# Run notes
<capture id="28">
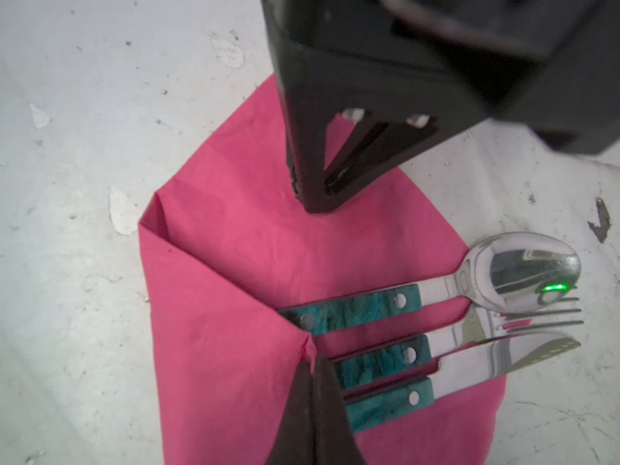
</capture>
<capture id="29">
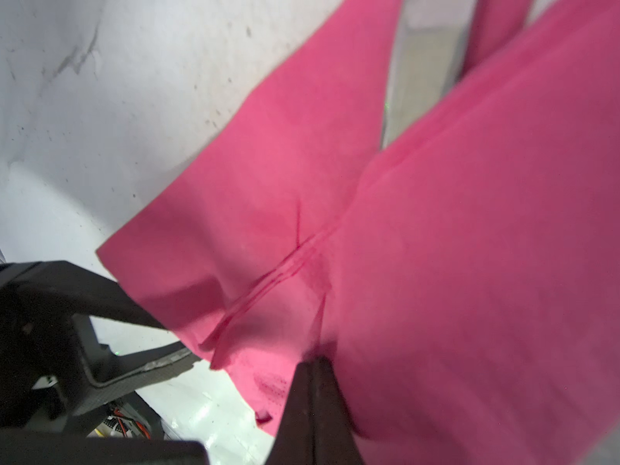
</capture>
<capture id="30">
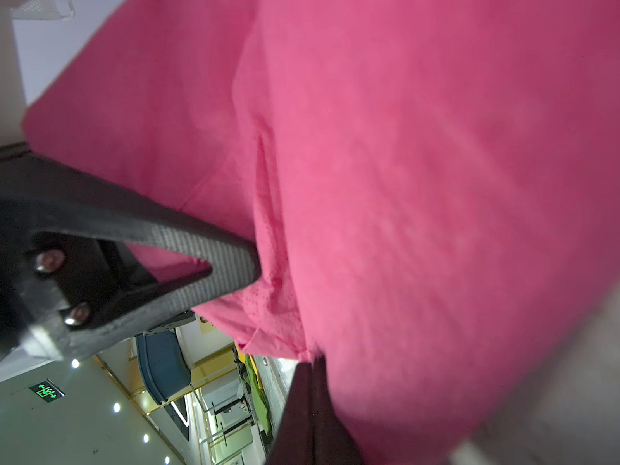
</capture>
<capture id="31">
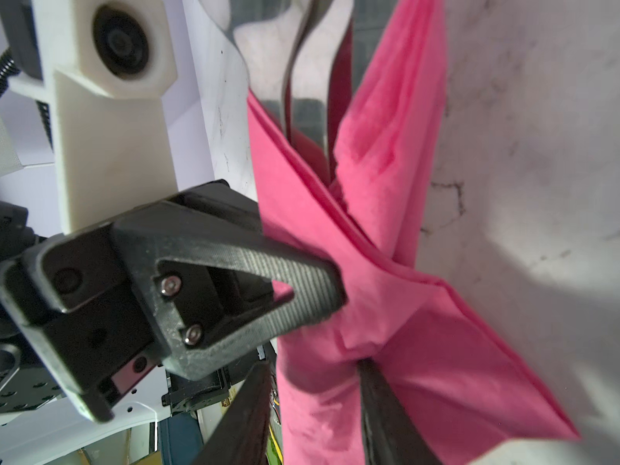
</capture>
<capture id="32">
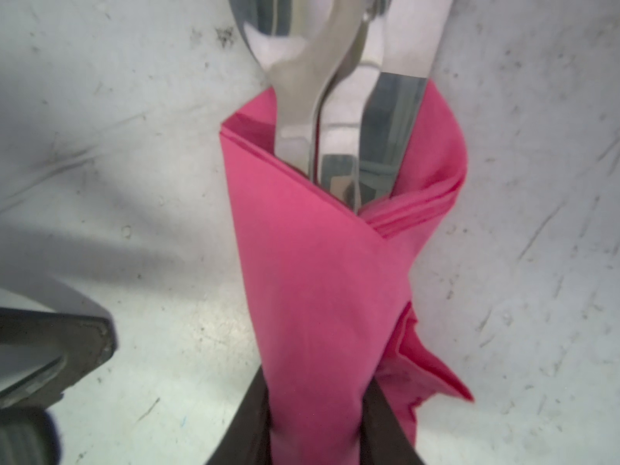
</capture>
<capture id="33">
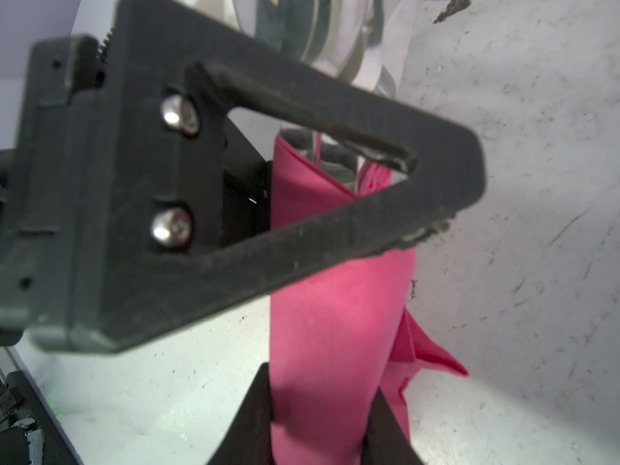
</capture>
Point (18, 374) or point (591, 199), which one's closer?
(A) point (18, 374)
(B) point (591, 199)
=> B
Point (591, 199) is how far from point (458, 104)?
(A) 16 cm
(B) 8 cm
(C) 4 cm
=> B
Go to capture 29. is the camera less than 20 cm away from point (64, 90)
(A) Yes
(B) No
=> A
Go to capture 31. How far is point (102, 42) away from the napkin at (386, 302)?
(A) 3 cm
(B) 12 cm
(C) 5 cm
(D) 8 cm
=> B
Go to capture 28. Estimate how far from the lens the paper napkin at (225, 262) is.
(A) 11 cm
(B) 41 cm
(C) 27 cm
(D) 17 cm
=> A
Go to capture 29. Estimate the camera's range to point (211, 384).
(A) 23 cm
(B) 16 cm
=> B
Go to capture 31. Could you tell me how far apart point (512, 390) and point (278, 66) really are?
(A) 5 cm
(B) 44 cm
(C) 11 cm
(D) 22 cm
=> C
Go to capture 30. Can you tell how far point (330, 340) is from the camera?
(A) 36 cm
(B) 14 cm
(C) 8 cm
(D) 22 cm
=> C
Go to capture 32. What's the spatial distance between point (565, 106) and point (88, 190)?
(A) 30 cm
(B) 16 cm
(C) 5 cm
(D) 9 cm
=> B
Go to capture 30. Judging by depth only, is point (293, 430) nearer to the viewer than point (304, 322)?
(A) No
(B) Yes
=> B
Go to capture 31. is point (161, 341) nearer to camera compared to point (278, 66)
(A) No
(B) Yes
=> A
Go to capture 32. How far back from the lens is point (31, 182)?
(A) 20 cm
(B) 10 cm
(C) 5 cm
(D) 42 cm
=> B
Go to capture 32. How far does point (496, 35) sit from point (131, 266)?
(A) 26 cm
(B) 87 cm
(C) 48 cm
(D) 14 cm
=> D
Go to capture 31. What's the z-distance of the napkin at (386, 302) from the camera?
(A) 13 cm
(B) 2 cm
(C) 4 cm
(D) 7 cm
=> D
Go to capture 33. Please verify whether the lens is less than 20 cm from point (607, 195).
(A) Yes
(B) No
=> A
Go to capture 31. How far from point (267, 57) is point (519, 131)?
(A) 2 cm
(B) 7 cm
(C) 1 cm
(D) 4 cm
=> B
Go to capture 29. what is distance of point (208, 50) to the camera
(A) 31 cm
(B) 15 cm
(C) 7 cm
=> C
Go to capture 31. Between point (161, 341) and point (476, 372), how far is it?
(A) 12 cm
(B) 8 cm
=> A
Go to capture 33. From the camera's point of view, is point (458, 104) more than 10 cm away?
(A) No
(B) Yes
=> B
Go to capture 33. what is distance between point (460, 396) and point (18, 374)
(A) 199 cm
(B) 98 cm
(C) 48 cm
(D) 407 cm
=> C
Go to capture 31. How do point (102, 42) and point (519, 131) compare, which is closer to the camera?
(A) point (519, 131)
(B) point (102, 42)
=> A
